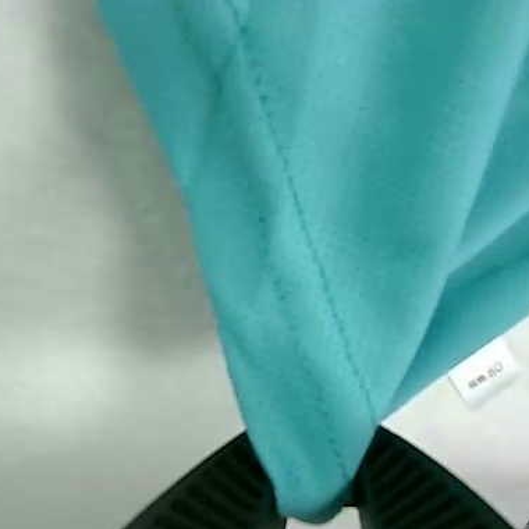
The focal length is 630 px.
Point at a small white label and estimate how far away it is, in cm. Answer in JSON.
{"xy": [486, 372], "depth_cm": 17.7}
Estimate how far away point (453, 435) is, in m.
0.189
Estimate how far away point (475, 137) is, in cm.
10.4
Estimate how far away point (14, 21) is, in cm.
10.3
